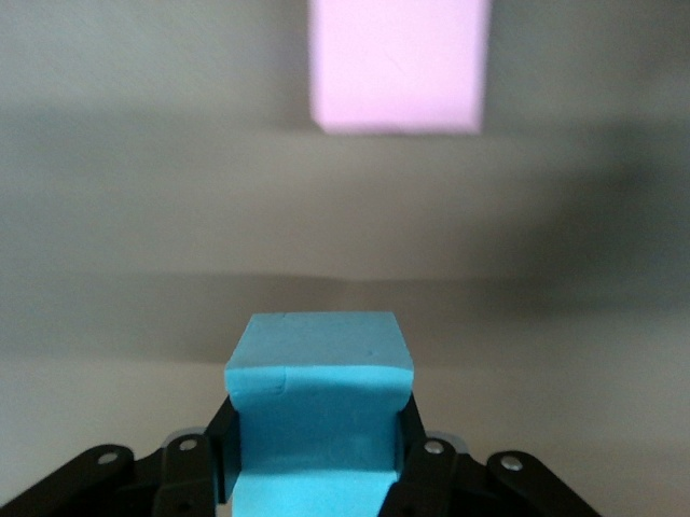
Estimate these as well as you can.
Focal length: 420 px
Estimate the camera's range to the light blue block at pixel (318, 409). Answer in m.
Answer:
0.134
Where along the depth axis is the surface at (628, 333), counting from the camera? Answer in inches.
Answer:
10.0
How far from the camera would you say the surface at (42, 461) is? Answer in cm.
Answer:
29.2
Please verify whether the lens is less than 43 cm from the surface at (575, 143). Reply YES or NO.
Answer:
YES
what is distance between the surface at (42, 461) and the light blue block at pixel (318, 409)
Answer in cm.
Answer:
27.5
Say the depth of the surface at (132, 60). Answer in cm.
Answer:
19.8
